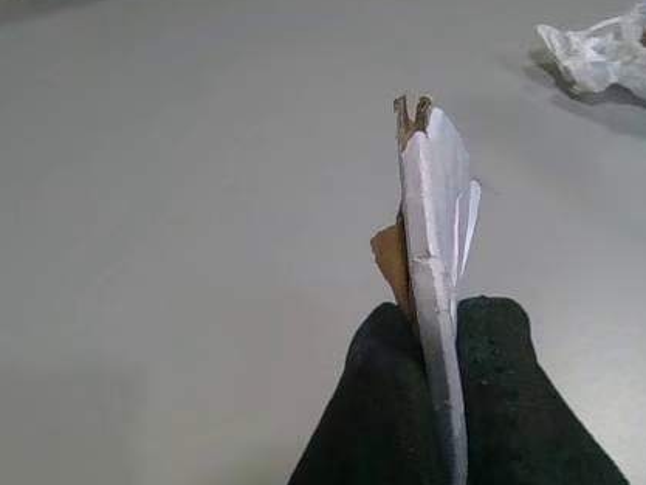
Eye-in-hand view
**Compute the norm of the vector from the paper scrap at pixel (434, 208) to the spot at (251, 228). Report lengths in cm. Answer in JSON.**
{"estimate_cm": 17.8}

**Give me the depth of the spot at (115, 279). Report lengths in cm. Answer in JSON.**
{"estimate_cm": 23.9}

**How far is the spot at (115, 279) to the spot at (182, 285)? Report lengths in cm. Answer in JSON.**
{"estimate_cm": 2.6}

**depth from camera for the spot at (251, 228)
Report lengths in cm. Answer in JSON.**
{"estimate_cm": 25.5}

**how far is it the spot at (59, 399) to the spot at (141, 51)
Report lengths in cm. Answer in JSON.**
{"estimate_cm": 28.1}

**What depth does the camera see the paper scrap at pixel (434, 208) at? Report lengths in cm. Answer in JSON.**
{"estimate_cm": 8.3}

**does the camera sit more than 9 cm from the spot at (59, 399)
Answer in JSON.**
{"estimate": true}

